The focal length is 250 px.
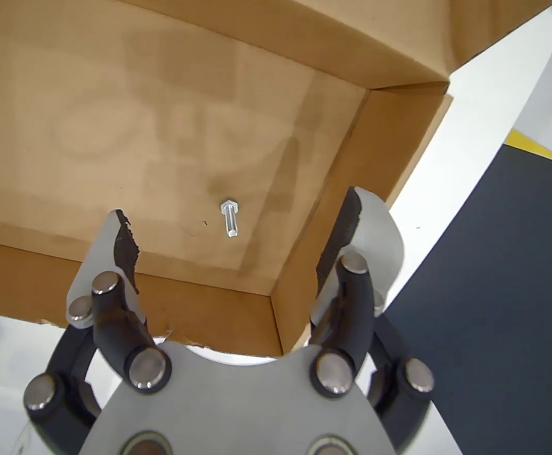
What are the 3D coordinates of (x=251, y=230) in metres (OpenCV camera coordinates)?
(-0.024, 0.003, 0.212)

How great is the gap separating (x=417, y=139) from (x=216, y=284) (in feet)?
0.65

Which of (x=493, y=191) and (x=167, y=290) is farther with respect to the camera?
(x=493, y=191)

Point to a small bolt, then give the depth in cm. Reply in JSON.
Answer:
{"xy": [229, 217], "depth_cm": 19.2}

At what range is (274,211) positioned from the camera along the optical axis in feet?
0.68

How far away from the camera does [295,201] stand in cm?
20.5

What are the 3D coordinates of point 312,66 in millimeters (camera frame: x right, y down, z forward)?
(24, -105, 153)

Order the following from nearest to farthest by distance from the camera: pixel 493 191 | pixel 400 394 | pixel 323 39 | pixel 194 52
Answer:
pixel 400 394 → pixel 323 39 → pixel 194 52 → pixel 493 191

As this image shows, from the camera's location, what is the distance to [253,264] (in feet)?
0.76

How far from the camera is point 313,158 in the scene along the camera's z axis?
188mm

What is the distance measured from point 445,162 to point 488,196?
73.8 centimetres

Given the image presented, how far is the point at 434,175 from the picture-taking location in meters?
0.22

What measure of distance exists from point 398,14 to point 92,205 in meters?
0.23

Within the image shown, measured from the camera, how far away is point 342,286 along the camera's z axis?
0.08m

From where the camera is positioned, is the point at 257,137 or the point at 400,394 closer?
the point at 400,394

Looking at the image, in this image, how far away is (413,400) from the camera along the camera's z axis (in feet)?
0.24

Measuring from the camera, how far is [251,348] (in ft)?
0.67

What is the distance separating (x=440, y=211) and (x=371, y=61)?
0.567 ft
